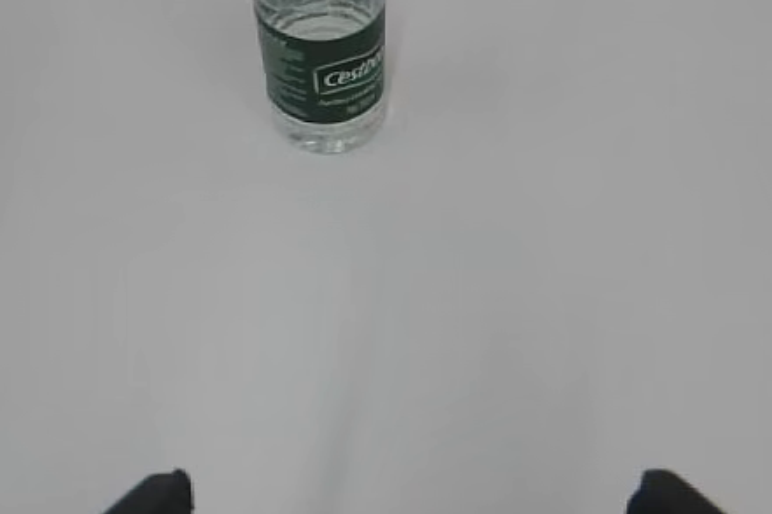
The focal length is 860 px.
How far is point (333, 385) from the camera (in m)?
0.383
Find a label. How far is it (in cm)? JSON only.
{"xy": [322, 83], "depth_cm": 40.1}
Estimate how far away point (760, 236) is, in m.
0.432
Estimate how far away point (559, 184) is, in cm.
44.4
